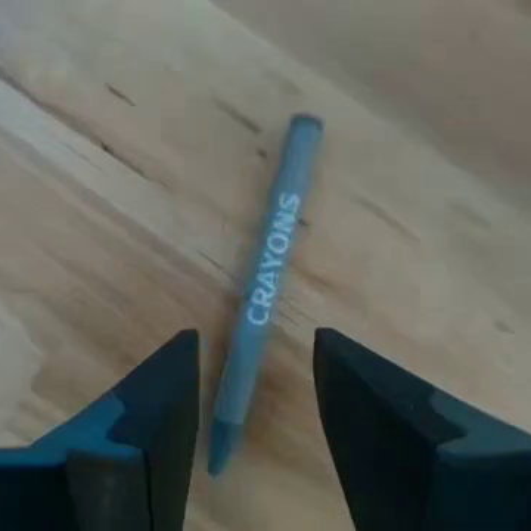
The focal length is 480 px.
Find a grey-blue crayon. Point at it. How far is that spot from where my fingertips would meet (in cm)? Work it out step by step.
Where the fingertips would meet: at (263, 348), depth ≈ 10.9 cm
Grey-blue crayon: at (270, 251), depth ≈ 11.7 cm
Forward = object depth − fingertip depth = 11.7 − 10.9 = 0.8 cm
Right of the fingertips ≈ 0.3 cm
Down from the fingertips ≈ -2.2 cm
Total distance = √(forward² + right² + down²) = √(0.8² + 0.3² + (-2.2)²) = 2.4 cm
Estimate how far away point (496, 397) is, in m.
0.124
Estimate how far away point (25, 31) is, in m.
0.124
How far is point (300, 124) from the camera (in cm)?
12.1
